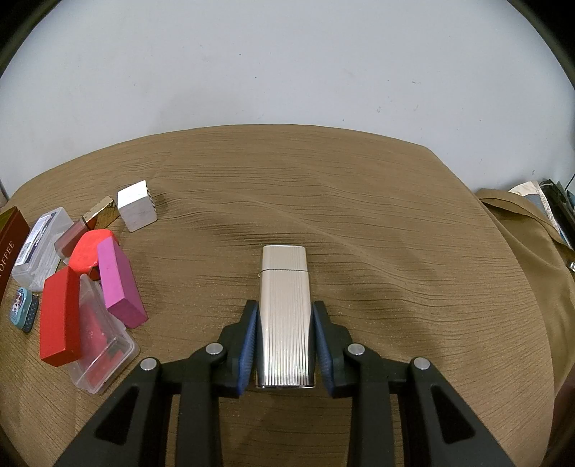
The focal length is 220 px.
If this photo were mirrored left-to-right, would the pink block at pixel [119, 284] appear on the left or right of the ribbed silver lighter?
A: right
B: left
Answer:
A
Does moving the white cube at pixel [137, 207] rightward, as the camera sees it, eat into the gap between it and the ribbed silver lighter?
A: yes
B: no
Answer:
A
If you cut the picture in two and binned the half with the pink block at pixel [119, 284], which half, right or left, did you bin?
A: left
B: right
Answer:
A
